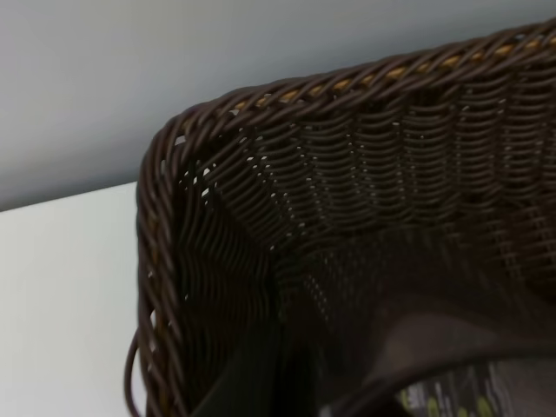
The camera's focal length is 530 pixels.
Where along the depth axis is pixel (114, 334), counting from the camera? A rough figure will do.

about 0.30 m

What's the camera depth reading for pixel (56, 350)? A rough figure will do.

about 0.30 m

Depth of pixel (43, 255) from the viewer? A rough figure will do.

about 0.31 m

What's the 3D distance pixel (56, 350) to pixel (75, 159)? A rough figure will do.

about 0.12 m

Which is the more distant of pixel (74, 239) and pixel (59, 12)?

pixel (74, 239)

distance from camera to pixel (75, 159)? A rough figure will do.

about 0.35 m

